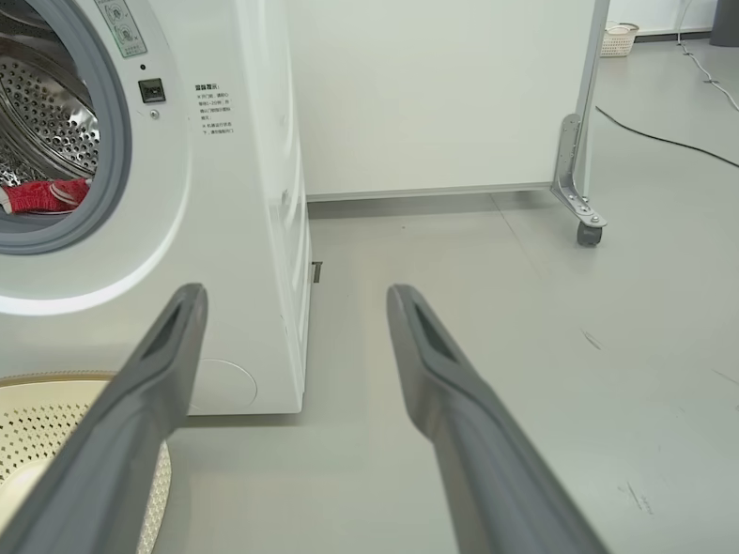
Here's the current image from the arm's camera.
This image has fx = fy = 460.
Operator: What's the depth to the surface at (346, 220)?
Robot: ~1158 mm
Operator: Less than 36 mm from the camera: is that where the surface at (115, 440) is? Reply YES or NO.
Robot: NO
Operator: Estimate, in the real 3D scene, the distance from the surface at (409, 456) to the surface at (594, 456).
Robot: ~220 mm
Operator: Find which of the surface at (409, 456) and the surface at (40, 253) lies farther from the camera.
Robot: the surface at (409, 456)
